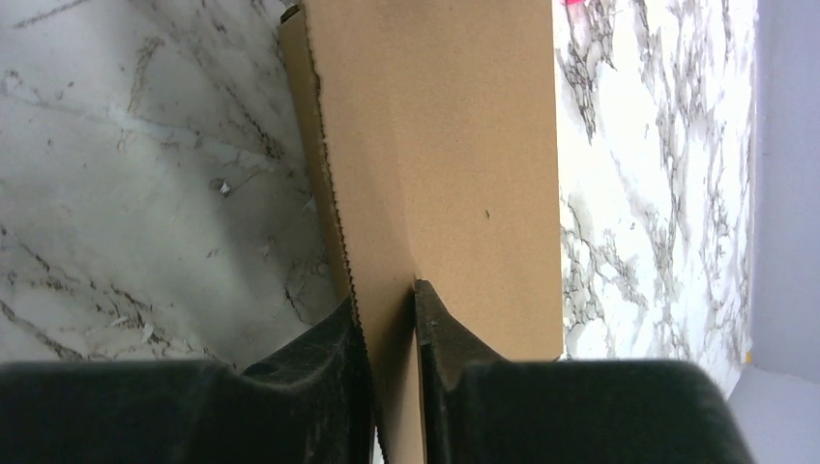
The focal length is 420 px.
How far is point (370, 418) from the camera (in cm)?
10.7
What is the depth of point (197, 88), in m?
0.143
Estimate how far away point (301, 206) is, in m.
0.174
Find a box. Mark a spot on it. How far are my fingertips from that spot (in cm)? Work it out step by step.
Where the fingertips would meet: pixel (397, 288), depth ≈ 14.9 cm
Box: pixel (423, 79), depth ≈ 13.5 cm
Ahead = object depth - fingertip depth = 13.5 - 14.9 = -1.4 cm
Right of the fingertips ≈ 0.9 cm
Down from the fingertips ≈ -6.9 cm
Distance = sqrt(ahead^2 + right^2 + down^2) = sqrt((-1.4)^2 + 0.9^2 + (-6.9)^2) = 7.1 cm
